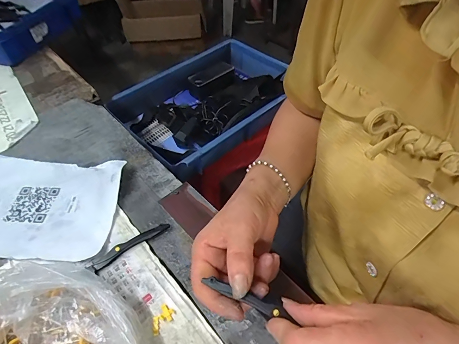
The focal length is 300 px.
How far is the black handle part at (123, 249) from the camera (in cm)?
36.1
